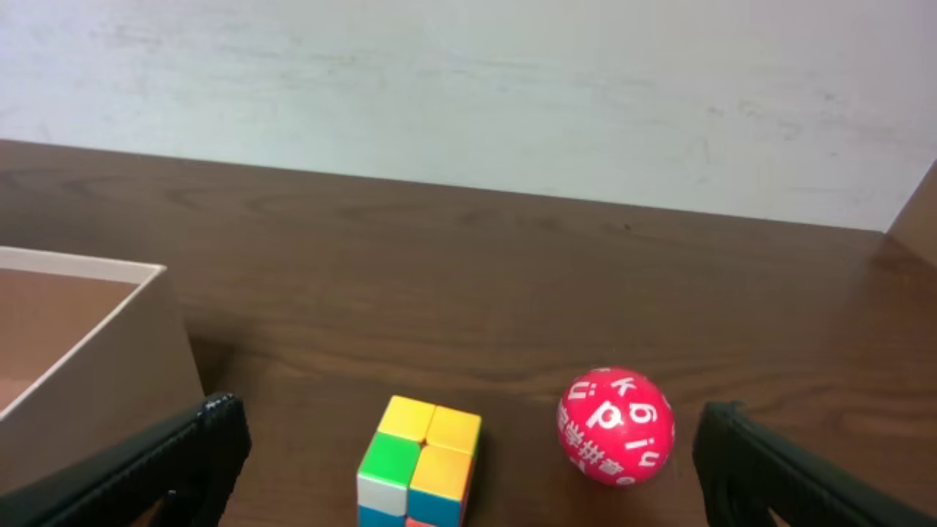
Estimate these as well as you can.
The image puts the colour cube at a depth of 212 millimeters.
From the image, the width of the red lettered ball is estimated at 59 millimeters.
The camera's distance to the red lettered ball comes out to 241 millimeters.
